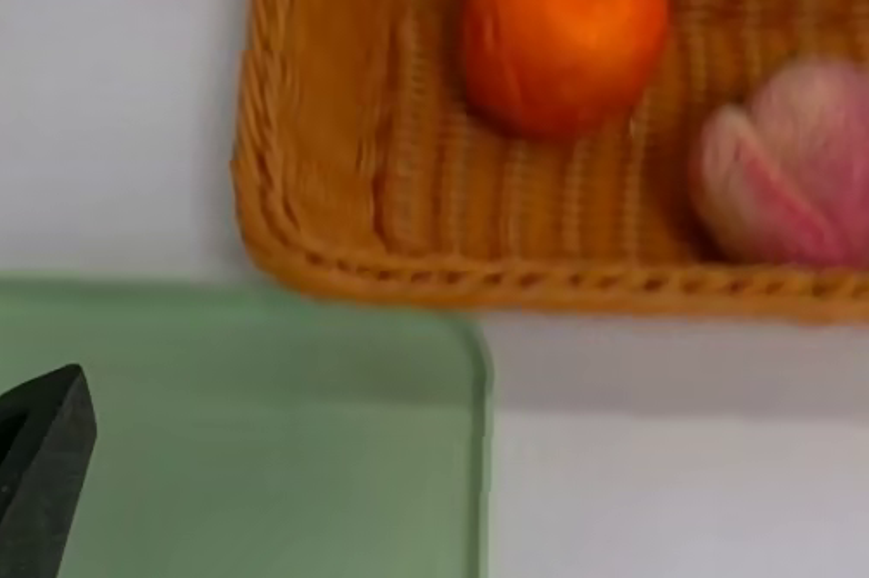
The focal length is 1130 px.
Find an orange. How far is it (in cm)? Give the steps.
Position in the image: (569, 4)
Endpoints: (462, 26), (667, 26)
Span in the image = 667 − 462 = 205 px
True span ≈ 7.1 cm
Depth = focal length × true span / span in the image = 1130 × 7.1 / 205 = 39.1 cm
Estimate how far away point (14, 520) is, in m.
0.097
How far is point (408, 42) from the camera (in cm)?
45.1
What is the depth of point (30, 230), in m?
0.447
